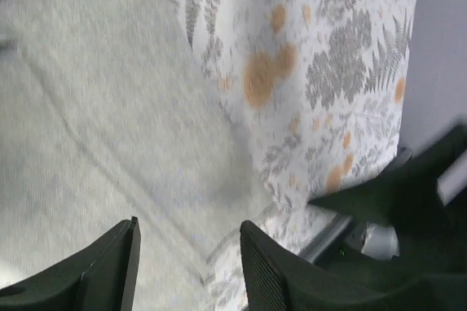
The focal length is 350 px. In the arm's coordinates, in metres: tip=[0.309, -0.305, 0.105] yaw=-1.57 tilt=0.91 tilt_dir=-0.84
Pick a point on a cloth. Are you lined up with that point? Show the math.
Cloth: pixel (45, 131)
Going straight down, the gripper lands at: (84, 176)
Offset right in the image ≈ -0.020 m
Offset up in the image ≈ 0.030 m
Image right, in the arm's axes = (cos(yaw), sin(yaw)) = (cos(-1.57), sin(-1.57)) = (0.001, -1.000)
Image up, in the arm's axes = (-sin(yaw), cos(yaw)) = (1.000, 0.001)
Move = offset right × image right + offset up × image up = -0.020 × (0.001, -1.000) + 0.030 × (1.000, 0.001) = (0.030, 0.020) m
Goal = tip + move = (0.309, -0.305) + (0.030, 0.020) = (0.339, -0.285) m
Length of the move = √(0.030² + 0.020²) = 0.036 m
Lined up (within 0.02 m)? 0.036 ≥ 0.02, so no
